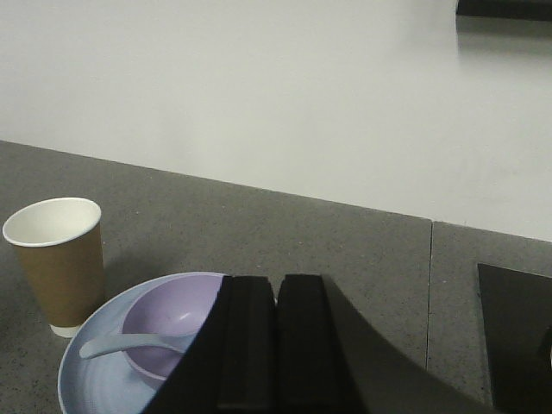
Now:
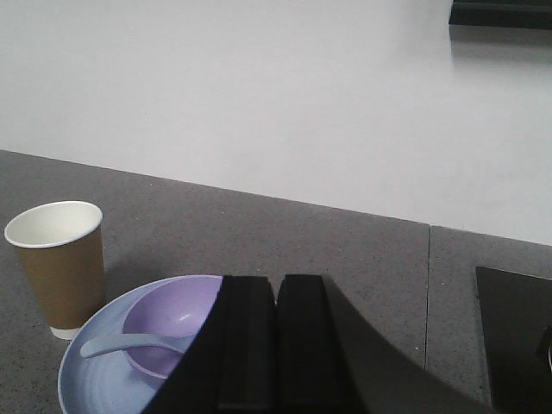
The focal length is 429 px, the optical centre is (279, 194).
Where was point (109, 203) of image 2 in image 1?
[108, 197]
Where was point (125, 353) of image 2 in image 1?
[124, 353]
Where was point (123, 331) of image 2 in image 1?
[123, 331]
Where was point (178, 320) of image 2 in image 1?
[179, 319]
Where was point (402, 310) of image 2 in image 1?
[403, 308]
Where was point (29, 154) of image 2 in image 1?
[28, 145]
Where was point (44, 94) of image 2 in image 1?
[42, 84]
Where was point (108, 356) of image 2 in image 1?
[108, 355]
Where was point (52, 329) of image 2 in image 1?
[52, 326]
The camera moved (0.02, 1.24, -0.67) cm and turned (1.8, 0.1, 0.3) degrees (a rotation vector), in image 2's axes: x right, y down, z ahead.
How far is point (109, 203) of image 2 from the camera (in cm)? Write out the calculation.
Same point in image 1: (108, 197)
Lens distortion: small
With the camera's turn undone = (108, 197) rotated by (-1.8, -0.1, -0.3) degrees = (107, 211)
Shift in y = 211 − 203 = 8 px, too small to triangulate
Depth ≈ 73.6 cm
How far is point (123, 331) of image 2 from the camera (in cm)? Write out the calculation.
Same point in image 1: (123, 331)
Lens distortion: small
With the camera's turn undone = (123, 331) rotated by (-1.8, -0.1, -0.3) degrees = (121, 347)
Shift in y = 347 − 331 = 16 px
Pixels from centre = 347 − 194 = 153 px
Depth = (focal length × move down − pixels from centre × move ahead) / shift = (429 × 1.24 − 153 × (-0.67)) / 16 = (531.96 − (-102.51)) / 16 = 634.47 / 16 = 39.7 cm
